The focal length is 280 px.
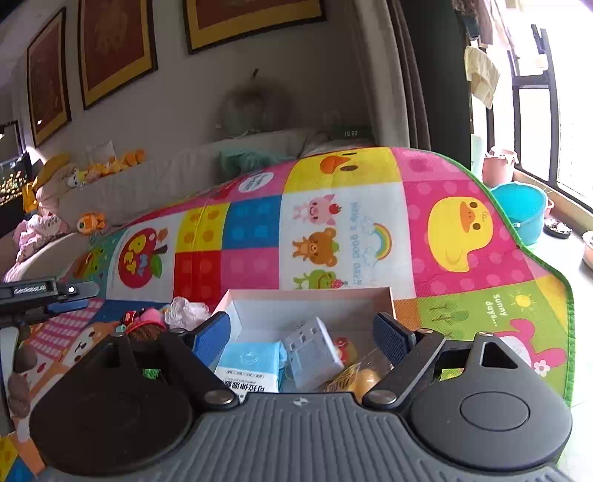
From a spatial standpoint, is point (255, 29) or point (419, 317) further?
point (255, 29)

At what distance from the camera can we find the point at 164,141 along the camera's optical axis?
129.4cm

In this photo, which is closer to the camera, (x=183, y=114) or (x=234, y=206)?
(x=234, y=206)

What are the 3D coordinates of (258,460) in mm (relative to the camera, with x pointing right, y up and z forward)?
(-7, -37, 38)

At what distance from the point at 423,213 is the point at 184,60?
139.9 centimetres

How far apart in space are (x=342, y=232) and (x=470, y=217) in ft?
0.689

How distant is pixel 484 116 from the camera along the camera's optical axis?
102.46 inches

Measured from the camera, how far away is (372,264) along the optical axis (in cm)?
39.9

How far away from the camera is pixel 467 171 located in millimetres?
401

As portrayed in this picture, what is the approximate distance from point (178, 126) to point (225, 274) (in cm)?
118.0

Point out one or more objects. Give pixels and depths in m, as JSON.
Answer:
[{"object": "blue packet", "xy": [252, 362], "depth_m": 0.257}, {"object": "box", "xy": [311, 297], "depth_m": 0.314}, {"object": "white adapter", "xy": [313, 352], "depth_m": 0.255}, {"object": "wrapped snack", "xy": [361, 376], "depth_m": 0.196}]

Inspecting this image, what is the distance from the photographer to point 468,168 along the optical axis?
87.6 cm

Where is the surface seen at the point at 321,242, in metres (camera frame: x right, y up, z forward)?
(0.031, 0.012, 0.418)

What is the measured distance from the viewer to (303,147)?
3.265 feet

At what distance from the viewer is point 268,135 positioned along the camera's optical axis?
1.046 meters

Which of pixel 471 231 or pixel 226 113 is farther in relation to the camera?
pixel 226 113

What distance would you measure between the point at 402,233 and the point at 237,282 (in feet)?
0.882

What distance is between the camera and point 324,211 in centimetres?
43.0
